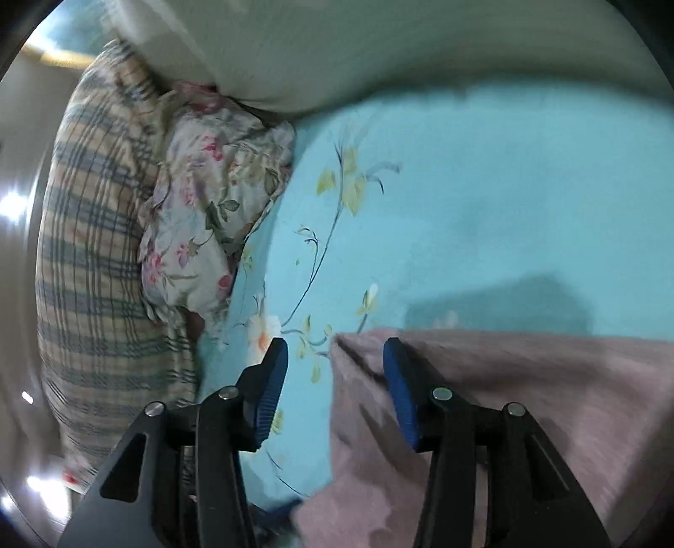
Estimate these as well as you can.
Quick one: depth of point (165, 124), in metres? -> 0.287 m
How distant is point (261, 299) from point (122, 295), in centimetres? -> 29.8 cm
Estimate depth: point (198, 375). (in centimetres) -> 51.5 cm
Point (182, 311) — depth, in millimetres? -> 480 mm
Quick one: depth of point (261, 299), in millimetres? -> 315 mm
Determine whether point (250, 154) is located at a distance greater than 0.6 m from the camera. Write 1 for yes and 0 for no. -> 0
